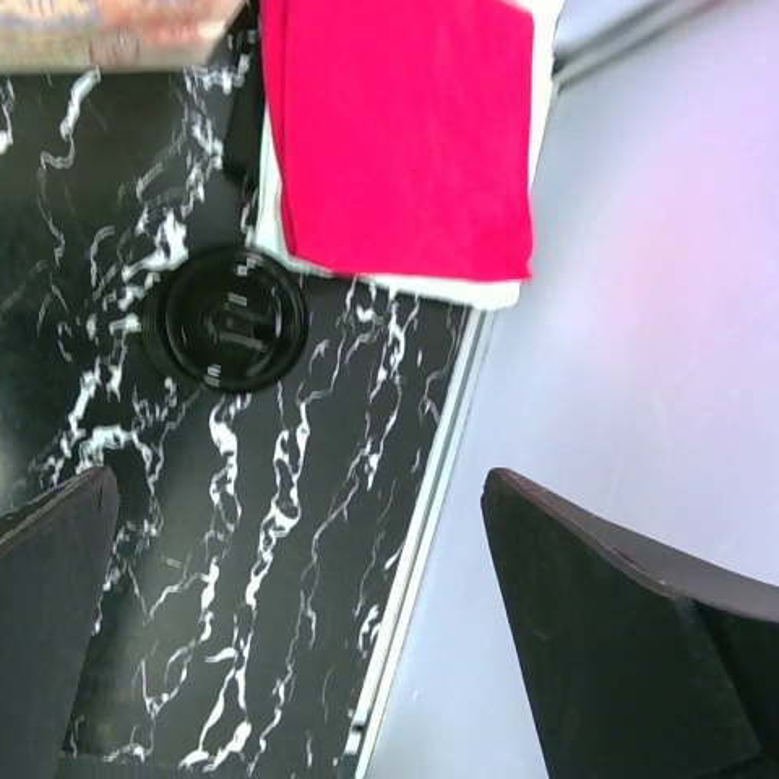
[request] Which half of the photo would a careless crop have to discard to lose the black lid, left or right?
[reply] Left.
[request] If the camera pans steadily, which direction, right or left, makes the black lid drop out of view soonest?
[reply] Right.
